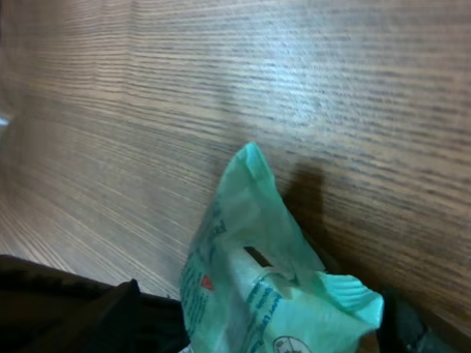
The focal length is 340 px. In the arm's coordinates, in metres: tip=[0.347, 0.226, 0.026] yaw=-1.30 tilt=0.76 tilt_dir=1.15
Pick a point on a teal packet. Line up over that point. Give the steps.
Teal packet: at (273, 311)
Where the gripper would land: (258, 298)
Gap right in the image: about 0.005 m
Gap up in the image: about -0.002 m
Image right, in the arm's axes = (cos(yaw), sin(yaw)) = (cos(-1.30), sin(-1.30)) = (0.267, -0.964)
Image up, in the arm's axes = (-sin(yaw), cos(yaw)) = (0.964, 0.267)
Move = gap right * image right + gap up * image up = 0.005 * (0.267, -0.964) + (-0.002) * (0.964, 0.267) = (-0.001, -0.005) m
Target = tip + move = (0.347, 0.226) + (-0.001, -0.005) = (0.346, 0.221) m
Length of the move = sqrt((-0.001)^2 + (-0.005)^2) = 0.005 m
Lined up before the move (within 0.02 m)? 0.005 < 0.02, so yes
